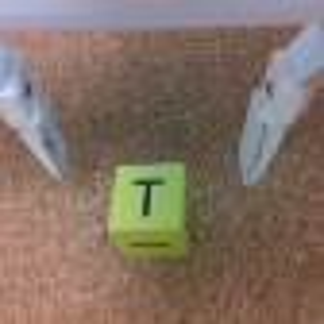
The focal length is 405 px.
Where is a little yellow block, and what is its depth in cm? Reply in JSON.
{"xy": [152, 209], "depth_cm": 18.4}
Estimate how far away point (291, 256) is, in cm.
19.9
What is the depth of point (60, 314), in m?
0.20
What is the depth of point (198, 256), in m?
0.20
